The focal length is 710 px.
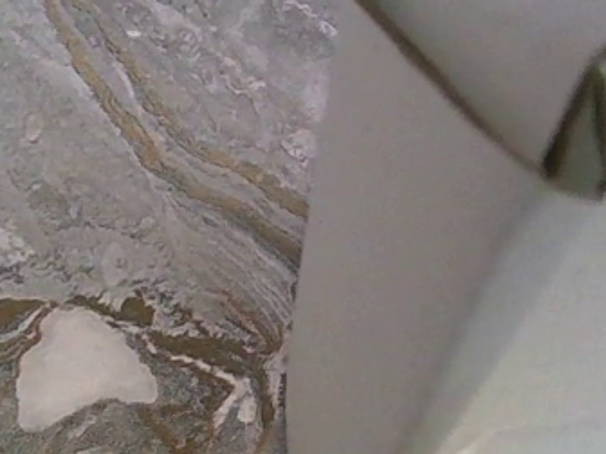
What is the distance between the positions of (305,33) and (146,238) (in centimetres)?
4.7

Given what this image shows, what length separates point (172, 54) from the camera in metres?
0.117

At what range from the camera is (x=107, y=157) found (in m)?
0.112

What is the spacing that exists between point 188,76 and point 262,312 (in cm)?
4.2

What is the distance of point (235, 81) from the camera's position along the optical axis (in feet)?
0.402

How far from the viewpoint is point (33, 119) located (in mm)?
107

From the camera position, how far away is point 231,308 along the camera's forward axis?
0.396ft

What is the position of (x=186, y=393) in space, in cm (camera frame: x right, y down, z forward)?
(-1.9, 2.8, 11.7)

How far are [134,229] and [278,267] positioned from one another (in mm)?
27

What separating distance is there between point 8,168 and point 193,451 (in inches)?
2.13

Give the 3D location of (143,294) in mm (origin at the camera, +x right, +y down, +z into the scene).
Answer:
(-26, 11, 114)

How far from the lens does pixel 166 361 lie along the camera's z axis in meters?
0.115

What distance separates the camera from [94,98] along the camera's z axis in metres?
0.111

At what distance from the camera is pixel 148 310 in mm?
114

